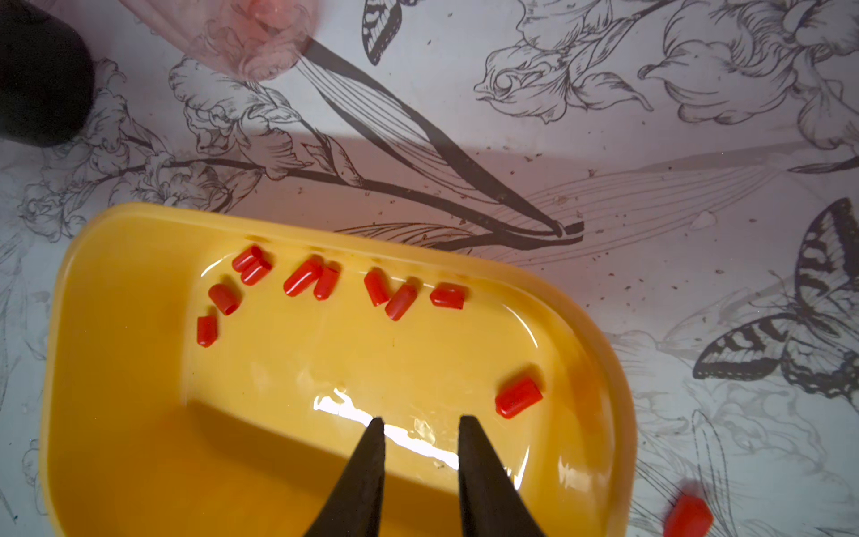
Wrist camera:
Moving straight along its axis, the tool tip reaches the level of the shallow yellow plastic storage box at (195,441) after 6.4 centimeters.
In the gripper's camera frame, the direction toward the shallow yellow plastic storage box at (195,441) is down.
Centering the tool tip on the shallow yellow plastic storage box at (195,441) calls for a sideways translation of 14.9 centimeters left.
